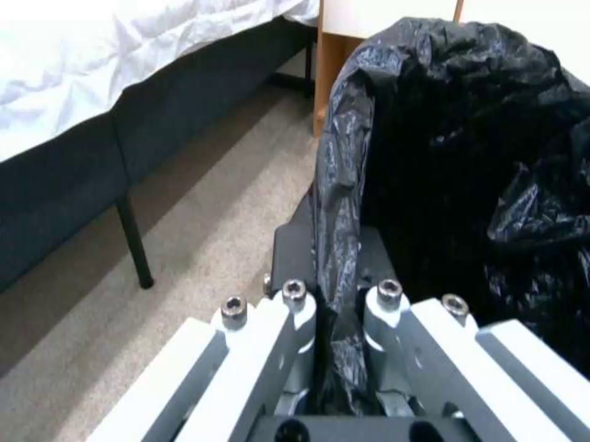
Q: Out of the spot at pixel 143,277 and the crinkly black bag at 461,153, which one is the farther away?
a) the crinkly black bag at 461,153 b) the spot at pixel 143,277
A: b
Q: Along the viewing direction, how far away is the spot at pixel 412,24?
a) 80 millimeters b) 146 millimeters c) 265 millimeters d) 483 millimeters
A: b
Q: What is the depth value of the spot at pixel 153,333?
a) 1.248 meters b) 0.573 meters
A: b
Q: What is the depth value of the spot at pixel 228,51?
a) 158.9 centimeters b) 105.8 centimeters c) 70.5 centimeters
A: c
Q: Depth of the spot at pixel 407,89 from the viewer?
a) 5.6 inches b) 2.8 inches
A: a
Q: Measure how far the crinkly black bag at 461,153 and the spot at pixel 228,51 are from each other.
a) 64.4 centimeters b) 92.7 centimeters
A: a
